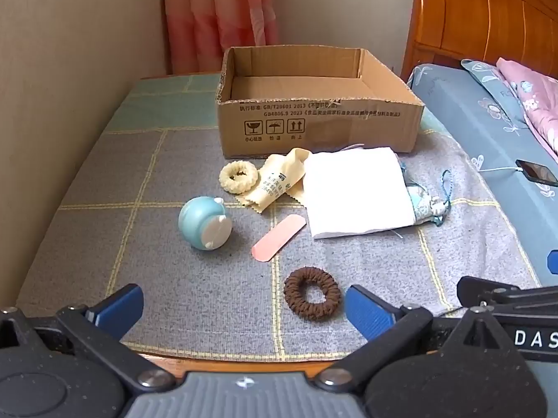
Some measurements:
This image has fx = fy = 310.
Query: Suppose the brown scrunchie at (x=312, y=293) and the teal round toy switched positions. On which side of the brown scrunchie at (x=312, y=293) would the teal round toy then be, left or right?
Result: Right.
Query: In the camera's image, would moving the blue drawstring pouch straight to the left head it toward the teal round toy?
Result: Yes.
